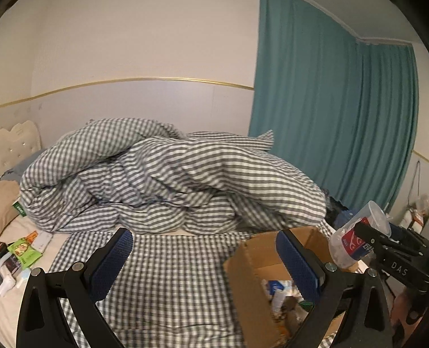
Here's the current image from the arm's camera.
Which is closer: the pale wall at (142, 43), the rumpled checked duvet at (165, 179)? The rumpled checked duvet.
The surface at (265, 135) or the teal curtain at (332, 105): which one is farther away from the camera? The teal curtain at (332, 105).
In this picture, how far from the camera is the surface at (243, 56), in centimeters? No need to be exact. 116 cm.
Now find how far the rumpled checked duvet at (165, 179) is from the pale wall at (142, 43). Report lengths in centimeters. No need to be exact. 117 cm.
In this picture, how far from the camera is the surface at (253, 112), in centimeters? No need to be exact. 144 cm.
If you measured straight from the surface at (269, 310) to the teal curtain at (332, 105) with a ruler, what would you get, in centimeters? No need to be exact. 209 cm.
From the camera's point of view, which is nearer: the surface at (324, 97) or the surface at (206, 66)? The surface at (206, 66).
